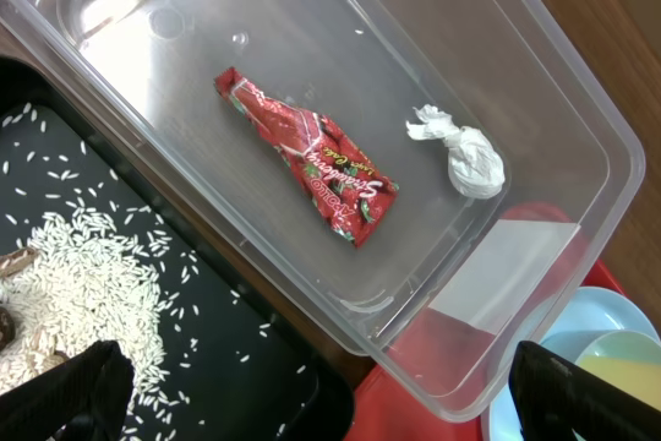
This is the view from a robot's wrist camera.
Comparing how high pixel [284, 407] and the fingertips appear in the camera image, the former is lower.
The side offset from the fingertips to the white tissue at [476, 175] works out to 108 millimeters to the right.
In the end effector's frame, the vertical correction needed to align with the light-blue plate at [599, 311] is 139 millimeters down.
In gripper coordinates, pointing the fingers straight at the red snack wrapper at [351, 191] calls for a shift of 21 millimeters to the right and 25 millimeters down.
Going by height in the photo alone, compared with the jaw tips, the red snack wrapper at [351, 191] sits higher.
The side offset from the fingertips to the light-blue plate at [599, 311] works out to 232 millimeters to the right.
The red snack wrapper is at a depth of 260 millimeters.
